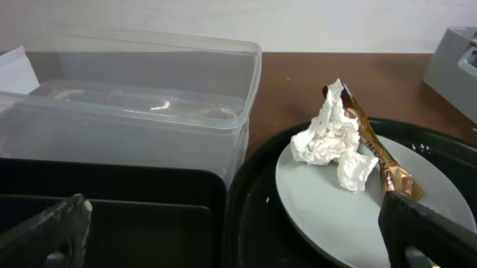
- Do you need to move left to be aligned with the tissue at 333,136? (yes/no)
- No.
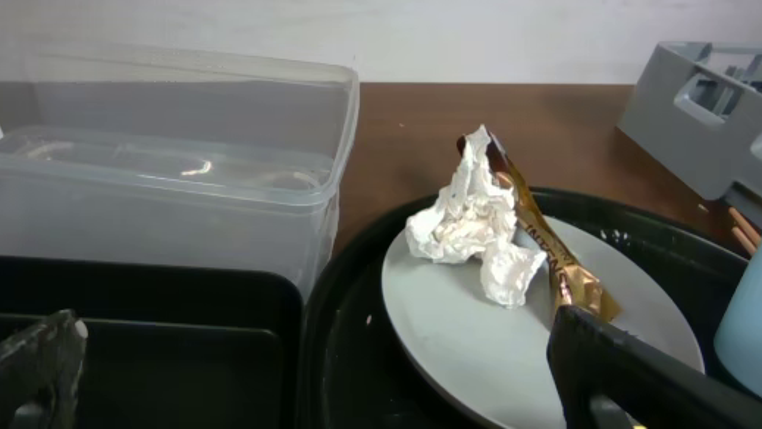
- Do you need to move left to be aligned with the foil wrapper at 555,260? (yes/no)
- No.
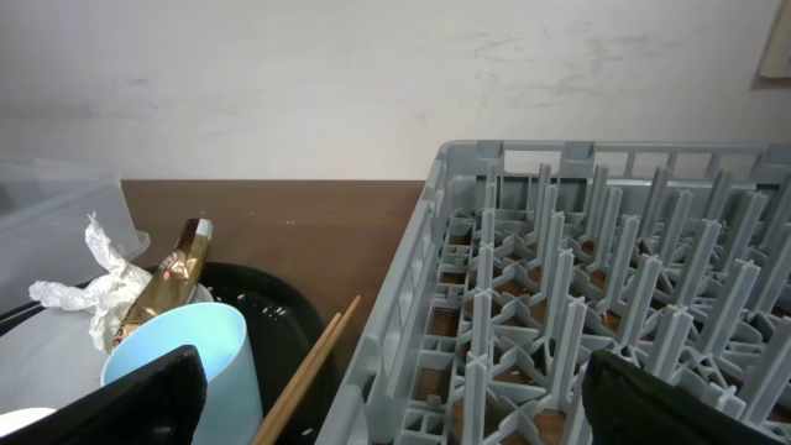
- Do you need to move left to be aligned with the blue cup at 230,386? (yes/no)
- Yes.
